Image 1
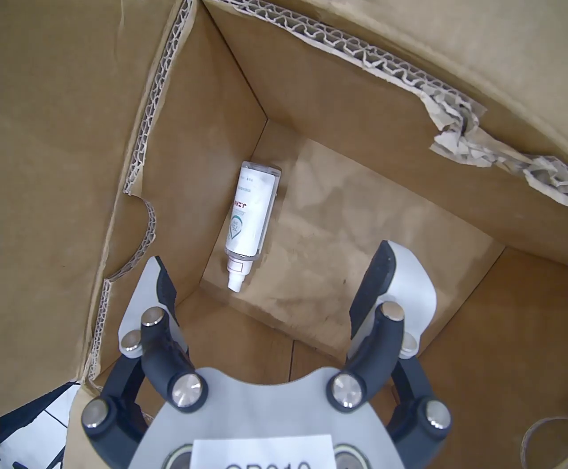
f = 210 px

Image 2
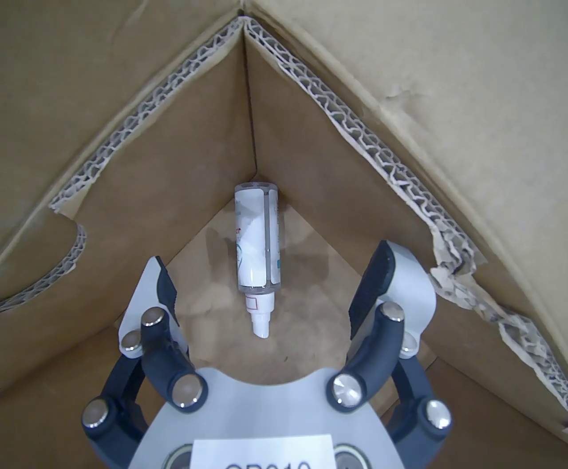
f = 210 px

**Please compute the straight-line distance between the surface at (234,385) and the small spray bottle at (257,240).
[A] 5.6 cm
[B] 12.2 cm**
B

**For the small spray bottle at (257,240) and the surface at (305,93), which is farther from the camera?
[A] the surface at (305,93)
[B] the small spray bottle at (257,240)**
B

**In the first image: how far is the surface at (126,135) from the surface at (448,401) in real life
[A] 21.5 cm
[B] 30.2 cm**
B

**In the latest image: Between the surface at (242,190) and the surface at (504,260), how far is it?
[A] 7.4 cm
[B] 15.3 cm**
B

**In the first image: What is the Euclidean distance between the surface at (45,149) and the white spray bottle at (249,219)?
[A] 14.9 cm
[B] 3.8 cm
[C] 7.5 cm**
A

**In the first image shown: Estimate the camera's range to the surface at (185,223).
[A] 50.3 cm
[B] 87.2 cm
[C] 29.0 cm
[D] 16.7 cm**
D

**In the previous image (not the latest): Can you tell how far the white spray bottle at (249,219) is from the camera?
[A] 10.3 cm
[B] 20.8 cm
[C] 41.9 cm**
B

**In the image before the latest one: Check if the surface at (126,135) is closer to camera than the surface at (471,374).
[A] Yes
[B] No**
A

